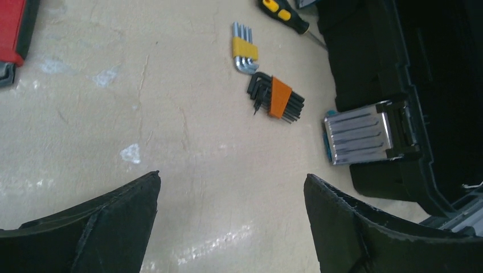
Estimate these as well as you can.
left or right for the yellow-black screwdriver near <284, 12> right
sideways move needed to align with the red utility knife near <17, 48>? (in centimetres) left 15.4 cm
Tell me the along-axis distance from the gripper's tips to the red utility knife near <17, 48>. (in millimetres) 83 mm
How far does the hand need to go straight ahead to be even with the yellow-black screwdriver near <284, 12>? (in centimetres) 24.1 cm
